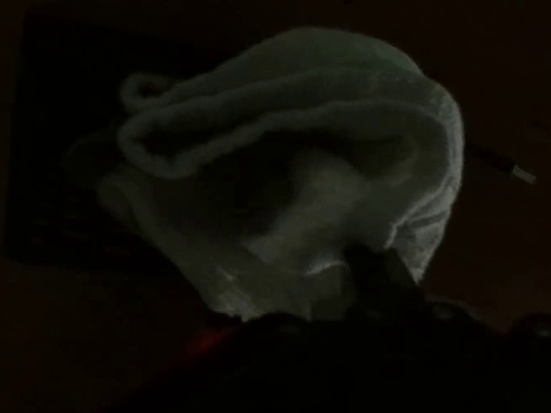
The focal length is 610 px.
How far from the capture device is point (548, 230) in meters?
0.406

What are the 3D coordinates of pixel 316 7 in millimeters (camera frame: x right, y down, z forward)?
(21, -104, 318)

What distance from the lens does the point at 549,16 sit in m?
0.349

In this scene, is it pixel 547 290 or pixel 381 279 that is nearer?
pixel 381 279

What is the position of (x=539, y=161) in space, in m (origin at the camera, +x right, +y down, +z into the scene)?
(0.165, -0.028, 0.384)

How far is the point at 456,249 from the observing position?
0.395 m

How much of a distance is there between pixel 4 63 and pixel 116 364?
186mm

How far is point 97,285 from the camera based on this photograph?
346 mm

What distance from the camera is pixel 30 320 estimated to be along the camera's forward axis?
0.344 m

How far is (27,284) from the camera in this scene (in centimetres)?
33.6

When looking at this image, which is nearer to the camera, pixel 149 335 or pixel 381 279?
pixel 381 279

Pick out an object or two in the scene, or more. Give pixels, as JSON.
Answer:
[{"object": "towel", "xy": [303, 82]}, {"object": "basket", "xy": [59, 168]}]

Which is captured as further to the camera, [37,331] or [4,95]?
[37,331]

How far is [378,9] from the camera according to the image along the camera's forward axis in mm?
326

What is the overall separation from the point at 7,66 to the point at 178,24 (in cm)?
8.6

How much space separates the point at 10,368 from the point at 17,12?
202 mm

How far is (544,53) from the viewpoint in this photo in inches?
14.08

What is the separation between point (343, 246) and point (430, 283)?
0.803 ft
